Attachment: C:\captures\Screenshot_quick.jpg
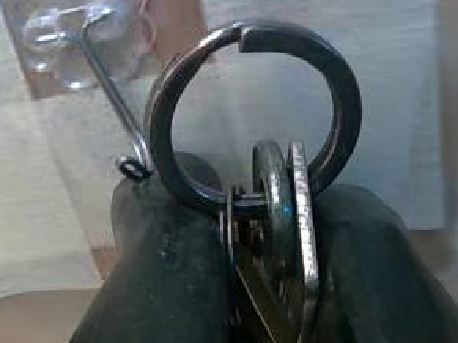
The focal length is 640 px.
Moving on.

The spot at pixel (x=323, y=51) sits 8.8 cm from the camera.
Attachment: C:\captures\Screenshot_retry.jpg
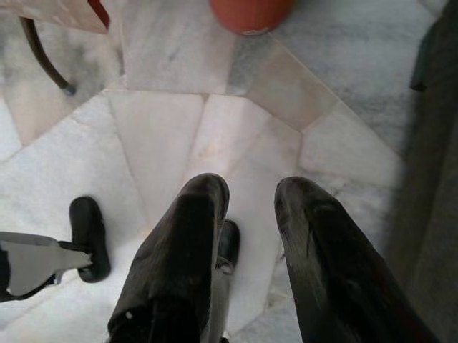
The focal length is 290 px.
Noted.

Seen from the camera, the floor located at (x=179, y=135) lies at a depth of 64.9 cm.
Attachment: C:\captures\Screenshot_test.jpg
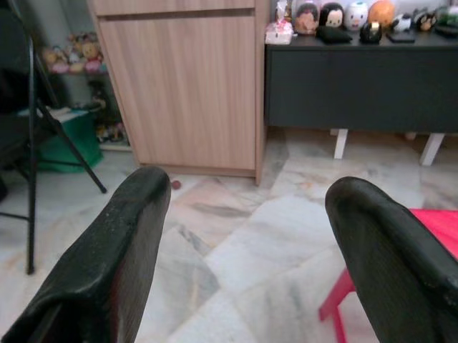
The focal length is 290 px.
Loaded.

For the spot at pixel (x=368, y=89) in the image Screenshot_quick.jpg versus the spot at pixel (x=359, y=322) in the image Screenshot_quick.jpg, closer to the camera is the spot at pixel (x=359, y=322) in the image Screenshot_quick.jpg.
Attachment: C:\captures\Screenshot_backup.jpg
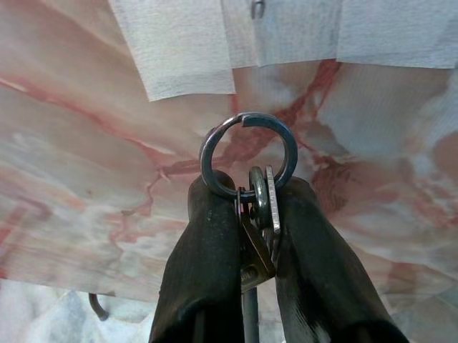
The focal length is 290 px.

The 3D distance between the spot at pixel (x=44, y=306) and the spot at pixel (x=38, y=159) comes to 98.1 cm.
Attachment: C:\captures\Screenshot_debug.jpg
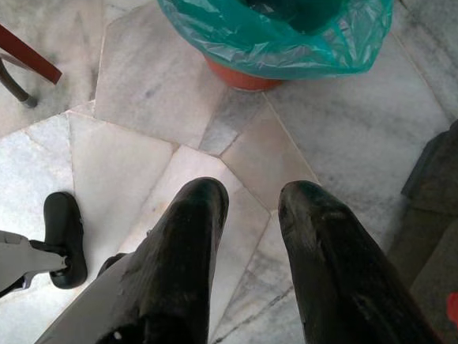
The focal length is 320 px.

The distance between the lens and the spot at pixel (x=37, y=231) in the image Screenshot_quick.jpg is 11.7 cm.
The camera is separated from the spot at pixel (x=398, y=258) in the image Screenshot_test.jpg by 6.6 cm.
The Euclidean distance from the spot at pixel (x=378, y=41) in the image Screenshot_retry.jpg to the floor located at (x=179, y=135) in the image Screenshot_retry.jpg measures 49.9 cm.
